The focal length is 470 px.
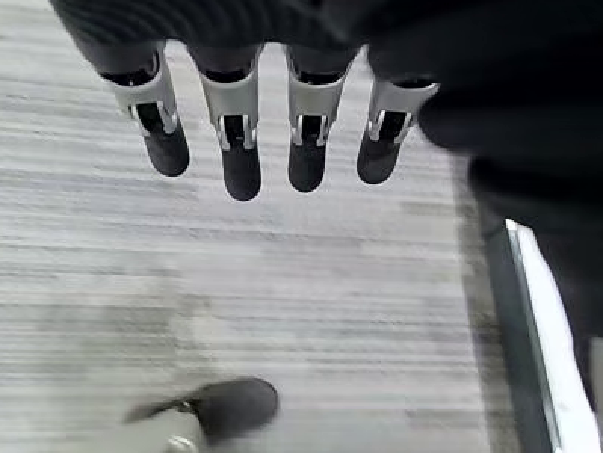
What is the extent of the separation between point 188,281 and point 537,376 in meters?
0.436

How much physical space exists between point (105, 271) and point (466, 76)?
1.742 feet

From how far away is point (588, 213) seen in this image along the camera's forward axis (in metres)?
0.069

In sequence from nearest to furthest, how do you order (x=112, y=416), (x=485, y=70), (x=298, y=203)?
(x=485, y=70)
(x=112, y=416)
(x=298, y=203)

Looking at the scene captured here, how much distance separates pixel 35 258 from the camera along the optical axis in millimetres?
518

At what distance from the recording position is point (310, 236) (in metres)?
0.597

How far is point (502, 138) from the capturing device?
7.0 cm

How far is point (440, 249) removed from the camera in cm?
63.7

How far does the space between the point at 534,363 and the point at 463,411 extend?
0.105 m

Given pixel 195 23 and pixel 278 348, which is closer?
pixel 195 23

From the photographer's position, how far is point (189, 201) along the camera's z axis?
0.575 meters

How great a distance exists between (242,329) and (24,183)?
1.007ft

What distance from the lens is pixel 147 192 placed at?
0.566 m

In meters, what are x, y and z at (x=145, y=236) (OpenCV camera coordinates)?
(-0.186, 0.012, 0.551)

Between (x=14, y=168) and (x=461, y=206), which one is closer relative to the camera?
(x=14, y=168)

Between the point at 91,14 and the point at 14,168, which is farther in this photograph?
the point at 14,168

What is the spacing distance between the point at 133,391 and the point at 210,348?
95 millimetres

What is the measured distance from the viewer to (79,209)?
543 mm

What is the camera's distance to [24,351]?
49.4 centimetres

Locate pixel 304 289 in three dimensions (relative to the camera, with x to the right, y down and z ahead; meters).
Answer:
(0.003, 0.077, 0.578)

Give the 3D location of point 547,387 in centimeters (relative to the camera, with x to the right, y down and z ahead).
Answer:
(29.1, 19.2, 57.8)

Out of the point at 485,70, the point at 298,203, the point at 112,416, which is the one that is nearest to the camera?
the point at 485,70

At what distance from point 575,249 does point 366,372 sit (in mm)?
527
